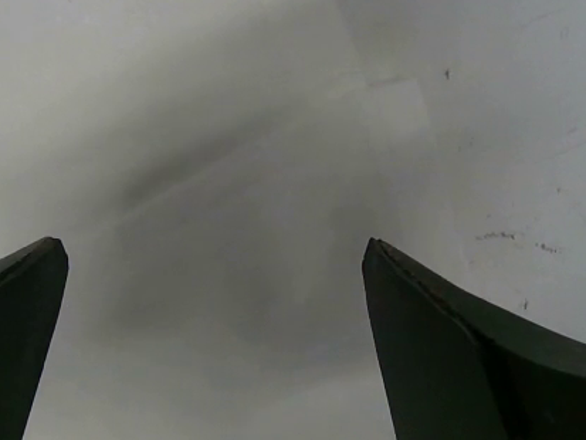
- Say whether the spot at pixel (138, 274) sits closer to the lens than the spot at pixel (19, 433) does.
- no
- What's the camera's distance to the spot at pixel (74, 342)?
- 7.9 inches
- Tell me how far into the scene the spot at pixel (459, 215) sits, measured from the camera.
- 8.2 inches
